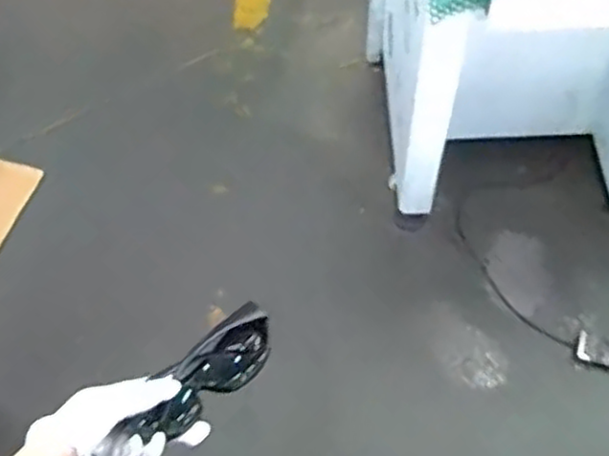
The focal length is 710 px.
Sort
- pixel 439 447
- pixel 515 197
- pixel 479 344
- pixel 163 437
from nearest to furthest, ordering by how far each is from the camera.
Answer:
pixel 163 437 → pixel 439 447 → pixel 479 344 → pixel 515 197

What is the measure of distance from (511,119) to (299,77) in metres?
0.66

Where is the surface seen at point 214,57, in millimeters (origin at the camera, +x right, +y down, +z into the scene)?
(-276, -509, 2225)

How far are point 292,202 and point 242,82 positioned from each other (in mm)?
476

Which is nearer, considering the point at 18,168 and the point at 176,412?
the point at 176,412

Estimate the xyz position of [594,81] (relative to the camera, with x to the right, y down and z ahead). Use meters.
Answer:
(0.678, -0.337, 1.747)

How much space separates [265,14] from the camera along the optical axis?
2341 millimetres

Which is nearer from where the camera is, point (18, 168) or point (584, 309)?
point (584, 309)

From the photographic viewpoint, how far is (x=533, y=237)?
1804mm

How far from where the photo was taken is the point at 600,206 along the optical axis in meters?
1.85

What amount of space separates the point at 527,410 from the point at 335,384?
1.391 feet

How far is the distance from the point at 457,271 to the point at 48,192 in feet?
3.79

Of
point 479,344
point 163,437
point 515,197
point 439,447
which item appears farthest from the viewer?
point 515,197

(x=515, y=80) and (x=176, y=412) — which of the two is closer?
(x=176, y=412)

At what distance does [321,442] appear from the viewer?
149.6cm

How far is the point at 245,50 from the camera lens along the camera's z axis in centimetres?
225.1

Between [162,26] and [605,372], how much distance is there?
1.61 meters

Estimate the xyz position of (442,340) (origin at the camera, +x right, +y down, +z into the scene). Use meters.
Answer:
(0.326, 0.269, 1.672)

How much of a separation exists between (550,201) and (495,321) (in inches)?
14.29

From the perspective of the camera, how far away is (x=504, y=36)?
163.0 centimetres

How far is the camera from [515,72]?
1.72m

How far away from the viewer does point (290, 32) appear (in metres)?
2.29

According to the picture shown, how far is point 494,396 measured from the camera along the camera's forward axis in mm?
1578
